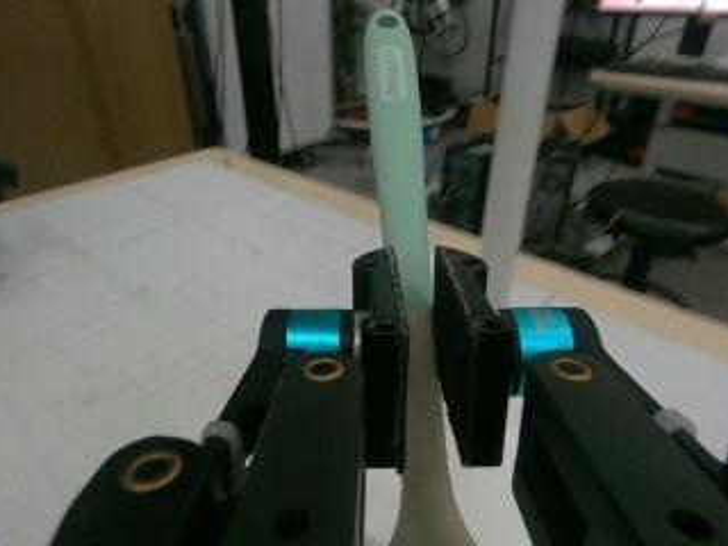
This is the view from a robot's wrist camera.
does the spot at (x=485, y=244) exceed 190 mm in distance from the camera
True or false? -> True.
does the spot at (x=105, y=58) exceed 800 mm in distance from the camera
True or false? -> True.
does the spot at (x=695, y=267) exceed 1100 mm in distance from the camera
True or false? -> True.
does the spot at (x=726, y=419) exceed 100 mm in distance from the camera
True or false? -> True.
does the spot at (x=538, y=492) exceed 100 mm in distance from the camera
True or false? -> False.
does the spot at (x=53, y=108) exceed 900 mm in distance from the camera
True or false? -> True.
